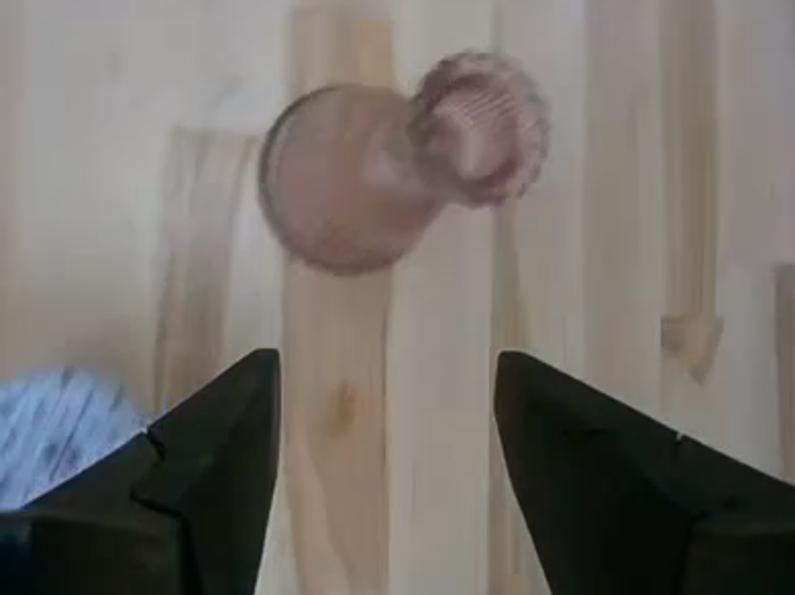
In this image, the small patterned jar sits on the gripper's left.
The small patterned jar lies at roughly 0.170 m from the camera.
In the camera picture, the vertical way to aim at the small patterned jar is down.
